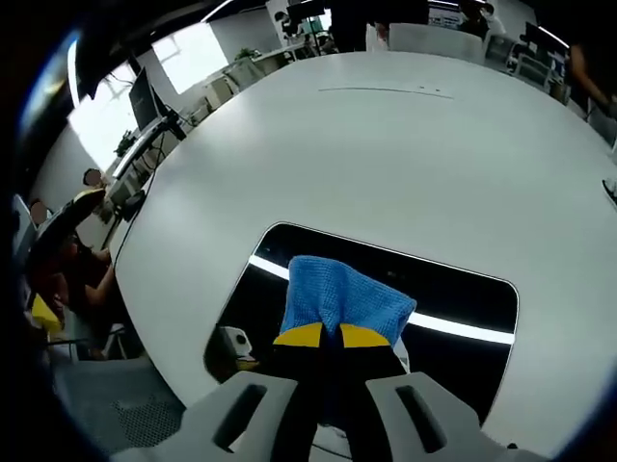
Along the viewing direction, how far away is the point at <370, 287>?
Somewhere near 4.6 in.
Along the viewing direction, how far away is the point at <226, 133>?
Somewhere near 15.5 in.
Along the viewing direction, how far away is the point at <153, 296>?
Somewhere near 7.8 in.
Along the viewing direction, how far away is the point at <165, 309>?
Somewhere near 7.1 in.
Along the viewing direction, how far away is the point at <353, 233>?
Somewhere near 6.7 in.
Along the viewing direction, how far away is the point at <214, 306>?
Somewhere near 6.6 in.
